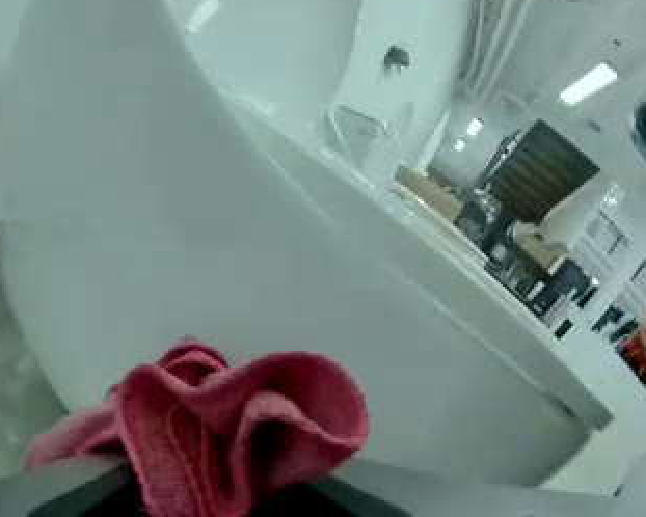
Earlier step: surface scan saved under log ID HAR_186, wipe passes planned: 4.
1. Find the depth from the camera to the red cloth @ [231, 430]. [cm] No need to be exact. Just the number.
8
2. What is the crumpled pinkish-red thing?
A cloth
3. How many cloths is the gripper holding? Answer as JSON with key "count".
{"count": 1}
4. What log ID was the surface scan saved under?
The surface scan was saved under log ID HAR_186.
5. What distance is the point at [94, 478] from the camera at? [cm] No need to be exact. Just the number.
5
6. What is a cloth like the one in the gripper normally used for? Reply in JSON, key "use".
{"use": "wiping and cleaning surfaces"}
